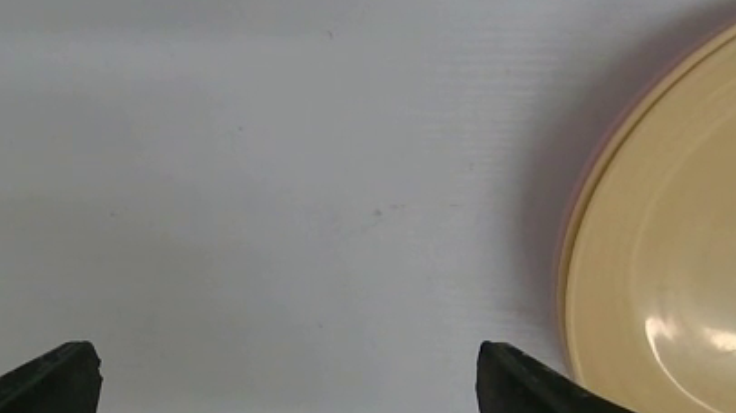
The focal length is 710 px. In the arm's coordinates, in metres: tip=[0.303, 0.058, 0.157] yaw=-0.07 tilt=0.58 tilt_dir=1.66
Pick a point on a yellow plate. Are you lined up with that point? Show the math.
Yellow plate: at (726, 305)
Spot straight below the gripper: (333, 208)
Error right in the picture: about 0.149 m
Error up in the picture: about -0.031 m
Picture right, in the arm's axes = (cos(yaw), sin(yaw)) = (cos(-0.07), sin(-0.07)) = (0.998, -0.070)
Picture up, in the arm's axes = (-sin(yaw), cos(yaw)) = (0.070, 0.998)
Move = error right * picture right + error up * picture up = 0.149 * (0.998, -0.070) + (-0.031) * (0.070, 0.998) = (0.147, -0.041) m
New position = tip + move = (0.303, 0.058) + (0.147, -0.041) = (0.450, 0.017) m
Length of the move = sqrt(0.147^2 + (-0.041)^2) = 0.153 m
Lined up (within 0.02 m)? 0.153 >= 0.02, so no
